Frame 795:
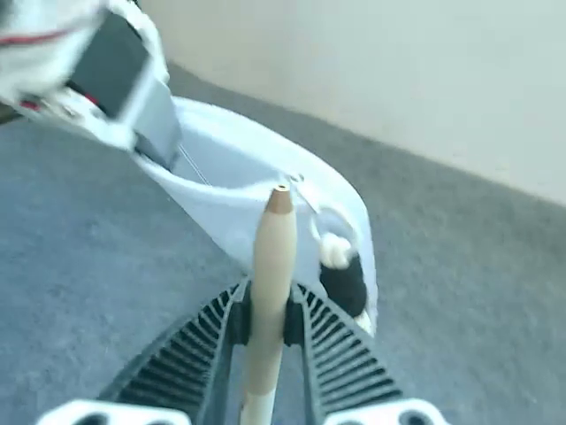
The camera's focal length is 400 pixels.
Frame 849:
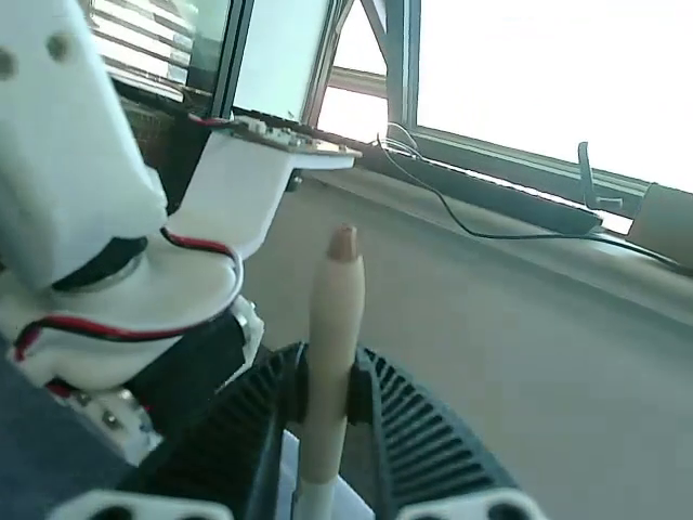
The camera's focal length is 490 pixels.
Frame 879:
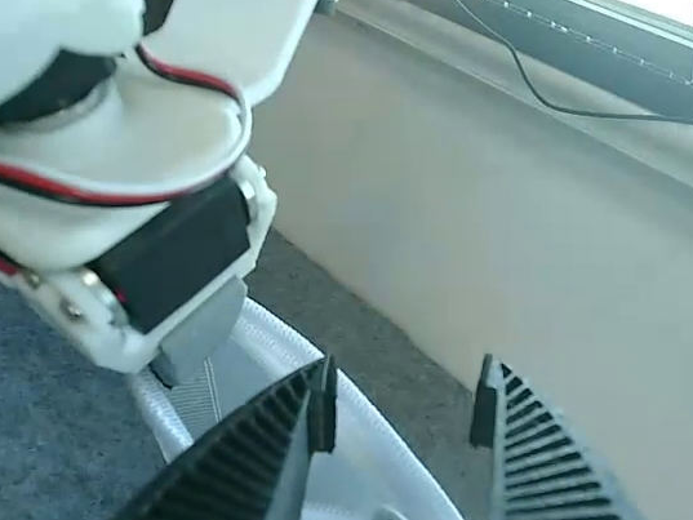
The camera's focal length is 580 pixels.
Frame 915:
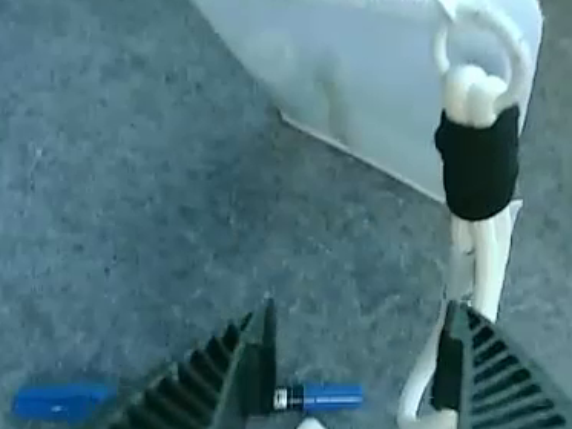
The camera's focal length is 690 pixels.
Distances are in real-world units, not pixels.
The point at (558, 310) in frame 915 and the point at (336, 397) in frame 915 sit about one hundred eleven millimetres from each other.
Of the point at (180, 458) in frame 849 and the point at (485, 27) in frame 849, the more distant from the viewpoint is the point at (485, 27) in frame 849.
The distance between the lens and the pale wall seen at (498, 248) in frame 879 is four hundred seventy-five millimetres.
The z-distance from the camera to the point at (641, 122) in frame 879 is three hundred fifty-eight millimetres.
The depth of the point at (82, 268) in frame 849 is one hundred ten millimetres.
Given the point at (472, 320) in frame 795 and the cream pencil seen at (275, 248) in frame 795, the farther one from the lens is the point at (472, 320) in frame 795.
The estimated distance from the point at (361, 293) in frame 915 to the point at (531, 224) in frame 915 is ninety-three millimetres.
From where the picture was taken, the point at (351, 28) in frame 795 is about four hundred seventy-four millimetres away.
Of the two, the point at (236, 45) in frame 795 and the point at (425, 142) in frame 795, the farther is the point at (236, 45) in frame 795.
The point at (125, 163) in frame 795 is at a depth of four hundred eighty-nine millimetres.
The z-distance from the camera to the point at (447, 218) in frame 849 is four hundred forty-six millimetres.
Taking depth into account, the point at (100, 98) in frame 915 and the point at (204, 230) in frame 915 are ninety-two millimetres apart.
